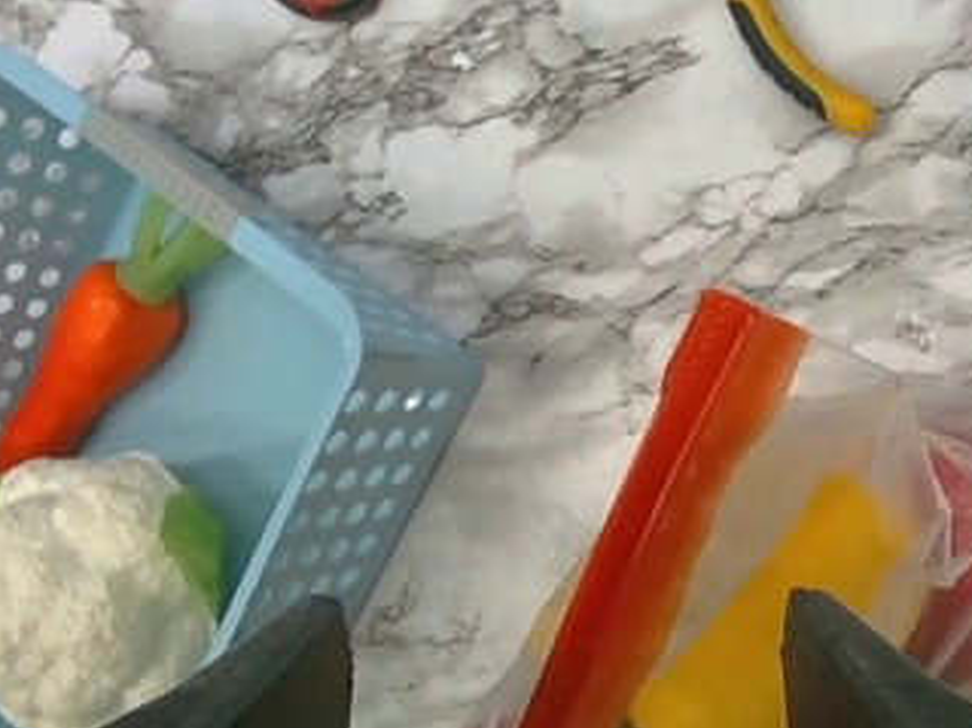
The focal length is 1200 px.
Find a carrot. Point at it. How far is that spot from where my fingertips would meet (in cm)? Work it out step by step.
Where the fingertips would meet: at (562, 624), depth ≈ 14.9 cm
Carrot: at (120, 321), depth ≈ 45.9 cm
Forward = object depth - fingertip depth = 45.9 - 14.9 = 31.0 cm
Right of the fingertips ≈ -18.3 cm
Down from the fingertips ≈ -7.5 cm
Straight-line distance = √(forward² + right² + down²) = √(31.0² + (-18.3)² + (-7.5)²) = 36.8 cm
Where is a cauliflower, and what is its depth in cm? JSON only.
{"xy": [86, 619], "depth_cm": 41.1}
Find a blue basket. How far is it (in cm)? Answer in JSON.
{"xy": [354, 406], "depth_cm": 36.3}
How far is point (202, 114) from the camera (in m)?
0.48
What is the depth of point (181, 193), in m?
0.38
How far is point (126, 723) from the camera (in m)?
0.10
